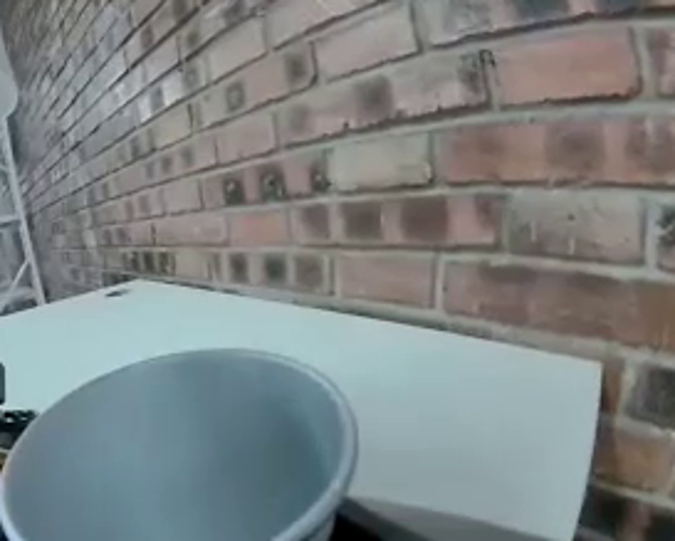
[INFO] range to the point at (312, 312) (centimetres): 46.5
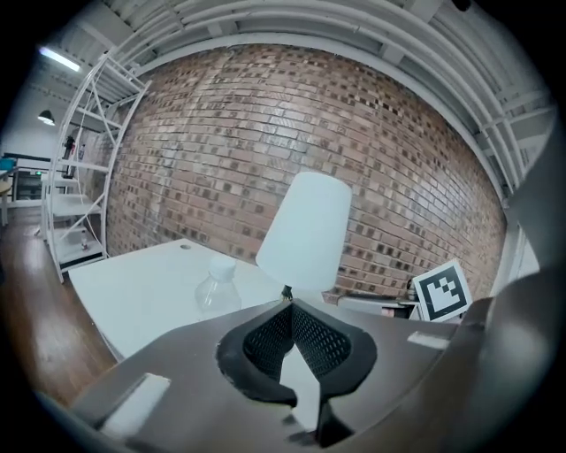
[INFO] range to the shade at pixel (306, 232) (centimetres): 18.7
